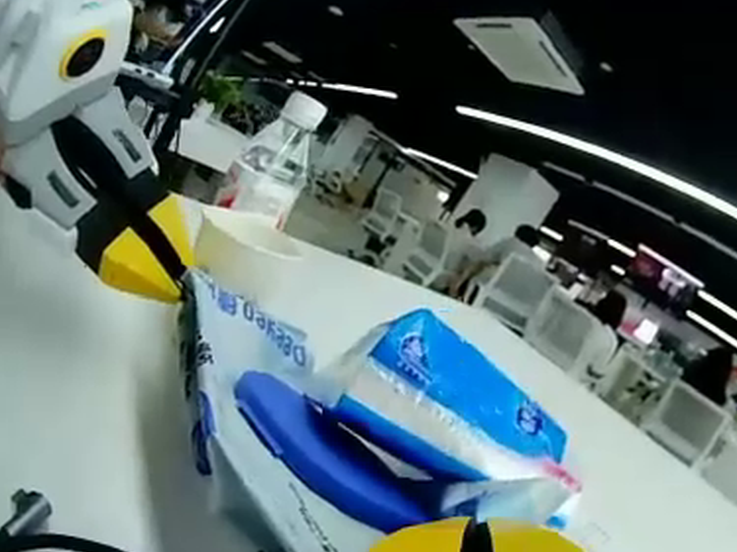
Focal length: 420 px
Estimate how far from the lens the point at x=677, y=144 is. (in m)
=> 2.999 metres.
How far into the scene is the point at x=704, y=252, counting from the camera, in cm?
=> 397.5 centimetres.
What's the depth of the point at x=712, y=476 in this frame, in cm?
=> 182.4 centimetres.
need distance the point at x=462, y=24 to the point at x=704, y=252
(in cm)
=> 394.4 centimetres.
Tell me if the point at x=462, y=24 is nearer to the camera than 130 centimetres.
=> No.
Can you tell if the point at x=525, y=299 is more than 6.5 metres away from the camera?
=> No.
